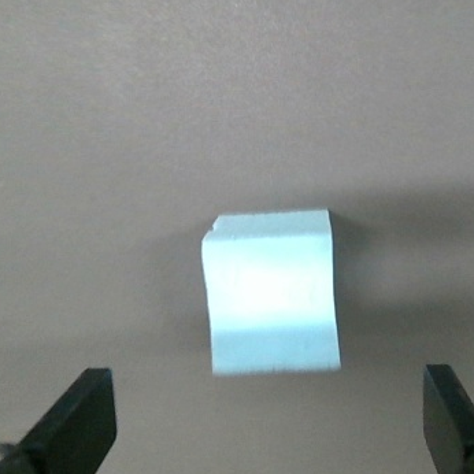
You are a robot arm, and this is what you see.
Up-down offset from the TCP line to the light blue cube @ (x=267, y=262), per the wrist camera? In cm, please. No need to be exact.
up by 3 cm

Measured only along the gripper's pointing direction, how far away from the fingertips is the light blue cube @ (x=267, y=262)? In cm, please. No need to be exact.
7 cm

